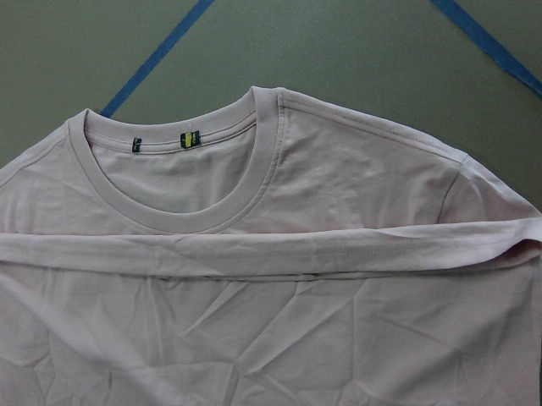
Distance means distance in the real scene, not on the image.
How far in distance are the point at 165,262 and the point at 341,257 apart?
5.57 inches

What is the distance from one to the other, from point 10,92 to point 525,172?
430 mm

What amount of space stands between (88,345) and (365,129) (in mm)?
290

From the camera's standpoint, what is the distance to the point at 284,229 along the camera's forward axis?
11.32 inches

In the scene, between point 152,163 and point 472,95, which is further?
point 152,163

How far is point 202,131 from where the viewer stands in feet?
1.006

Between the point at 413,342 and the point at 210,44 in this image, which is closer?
the point at 413,342

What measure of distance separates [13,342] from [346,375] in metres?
0.306

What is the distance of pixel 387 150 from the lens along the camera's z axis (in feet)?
0.872

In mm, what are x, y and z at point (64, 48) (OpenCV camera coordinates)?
(-185, -137, 348)

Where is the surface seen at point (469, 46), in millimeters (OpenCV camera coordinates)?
(127, -100, 251)

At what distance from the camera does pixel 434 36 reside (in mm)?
258

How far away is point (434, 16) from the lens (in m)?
0.258

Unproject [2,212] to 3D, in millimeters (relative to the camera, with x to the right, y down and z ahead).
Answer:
(-255, 10, 369)

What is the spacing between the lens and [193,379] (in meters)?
0.308

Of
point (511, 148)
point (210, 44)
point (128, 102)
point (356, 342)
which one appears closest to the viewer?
point (511, 148)

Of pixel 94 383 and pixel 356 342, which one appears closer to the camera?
pixel 356 342

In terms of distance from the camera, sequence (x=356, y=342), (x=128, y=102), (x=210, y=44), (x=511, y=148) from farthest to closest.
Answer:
(x=128, y=102)
(x=210, y=44)
(x=356, y=342)
(x=511, y=148)

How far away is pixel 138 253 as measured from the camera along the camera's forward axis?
32.3 centimetres

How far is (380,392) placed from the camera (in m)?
0.265

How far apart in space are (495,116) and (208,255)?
0.726ft

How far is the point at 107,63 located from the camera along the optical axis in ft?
1.095

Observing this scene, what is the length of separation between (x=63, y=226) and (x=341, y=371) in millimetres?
263
